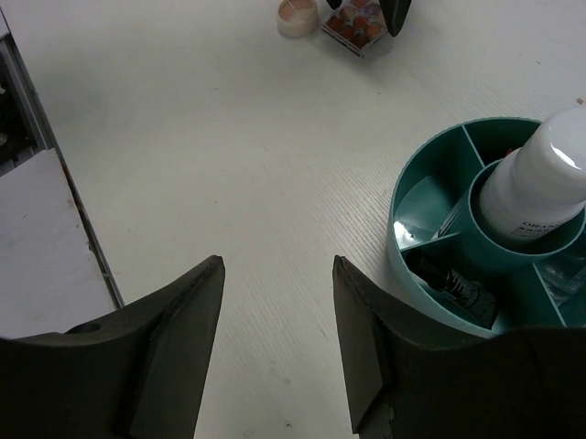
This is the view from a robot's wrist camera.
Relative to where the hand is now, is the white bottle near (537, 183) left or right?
right

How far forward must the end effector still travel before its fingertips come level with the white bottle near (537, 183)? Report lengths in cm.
3.4 cm

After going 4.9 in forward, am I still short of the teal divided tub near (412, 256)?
nope

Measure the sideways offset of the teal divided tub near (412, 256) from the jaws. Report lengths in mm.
86 mm to the right

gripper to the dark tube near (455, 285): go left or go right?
right

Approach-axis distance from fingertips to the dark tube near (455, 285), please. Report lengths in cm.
3.7 cm

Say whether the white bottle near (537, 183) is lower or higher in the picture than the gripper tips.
higher

